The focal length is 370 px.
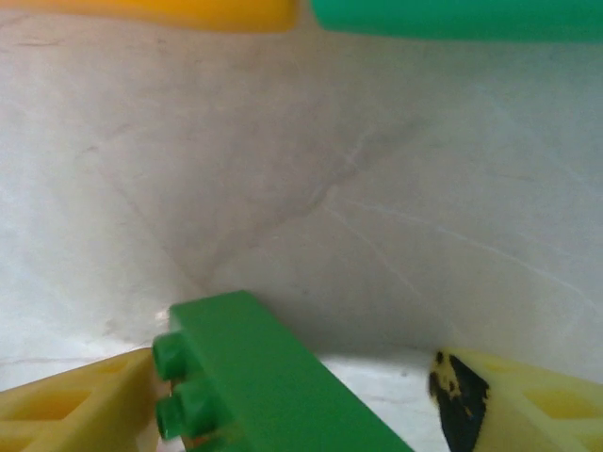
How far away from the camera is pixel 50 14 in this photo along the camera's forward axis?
0.080m

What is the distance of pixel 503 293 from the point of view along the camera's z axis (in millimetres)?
81

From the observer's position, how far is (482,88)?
0.232 ft

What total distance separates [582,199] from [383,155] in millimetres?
40

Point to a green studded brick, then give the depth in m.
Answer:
[273,377], 0.065 m

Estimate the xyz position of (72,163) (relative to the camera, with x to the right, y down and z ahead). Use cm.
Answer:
(-5.5, -1.6, 8.9)

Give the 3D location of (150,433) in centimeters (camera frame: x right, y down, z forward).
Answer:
(-3.3, 4.7, 8.4)

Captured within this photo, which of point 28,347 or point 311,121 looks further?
point 28,347

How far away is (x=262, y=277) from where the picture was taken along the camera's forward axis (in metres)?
0.090

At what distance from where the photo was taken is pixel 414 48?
7.1 centimetres

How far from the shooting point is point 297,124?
3.08 inches

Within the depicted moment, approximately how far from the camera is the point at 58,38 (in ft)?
0.266

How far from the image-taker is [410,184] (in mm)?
78

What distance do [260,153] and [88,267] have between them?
57 millimetres

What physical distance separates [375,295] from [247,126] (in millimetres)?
48

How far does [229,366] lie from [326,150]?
47 mm

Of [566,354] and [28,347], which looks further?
[28,347]
